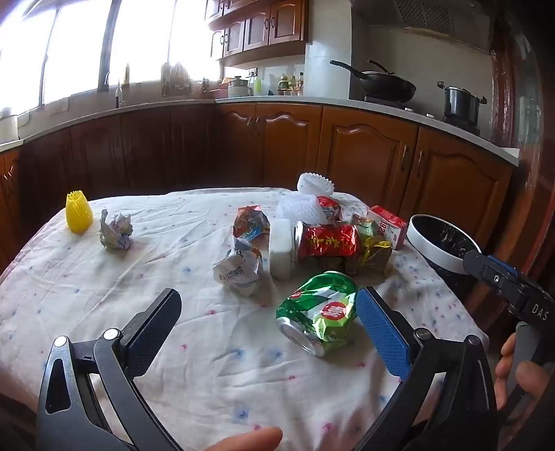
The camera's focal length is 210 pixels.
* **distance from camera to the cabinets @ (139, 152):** 113.8 centimetres
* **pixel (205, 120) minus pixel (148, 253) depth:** 107.1 centimetres
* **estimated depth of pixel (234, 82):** 141.0 centimetres
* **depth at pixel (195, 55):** 151.8 centimetres
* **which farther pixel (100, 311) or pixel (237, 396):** Pixel (100, 311)
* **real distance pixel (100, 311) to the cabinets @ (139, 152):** 127.5 centimetres
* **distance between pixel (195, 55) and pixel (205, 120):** 97.6 centimetres
